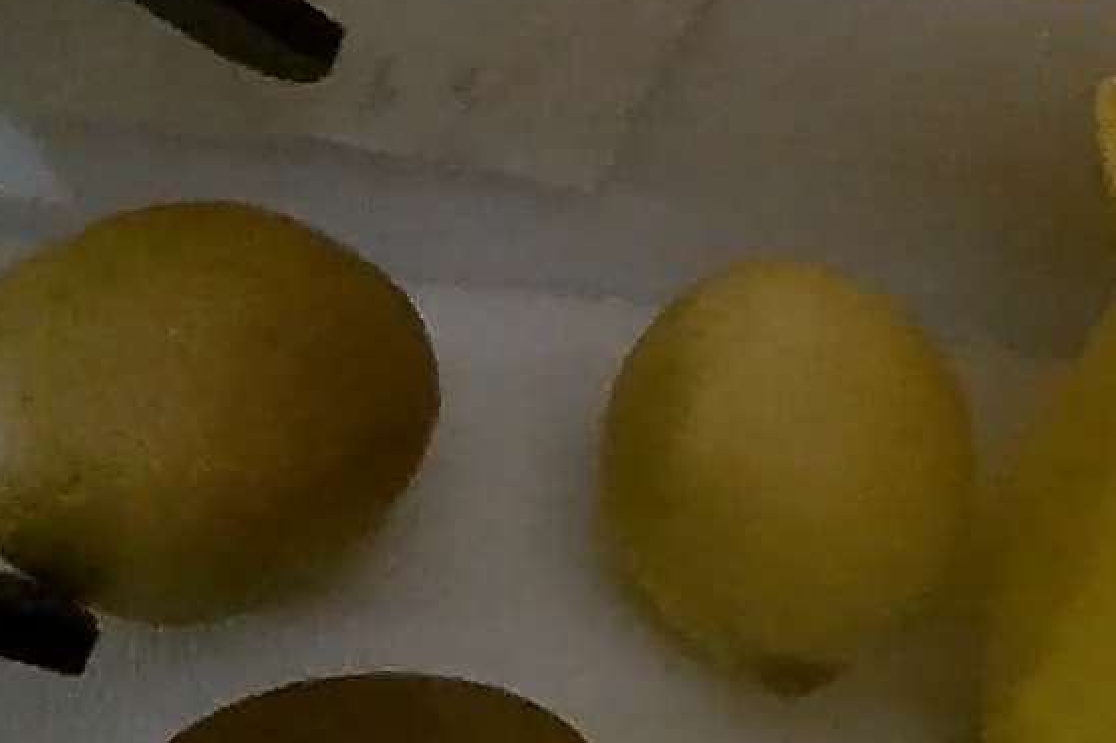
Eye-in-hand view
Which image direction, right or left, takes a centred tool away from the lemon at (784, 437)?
Left.
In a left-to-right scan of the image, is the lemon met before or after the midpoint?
After.
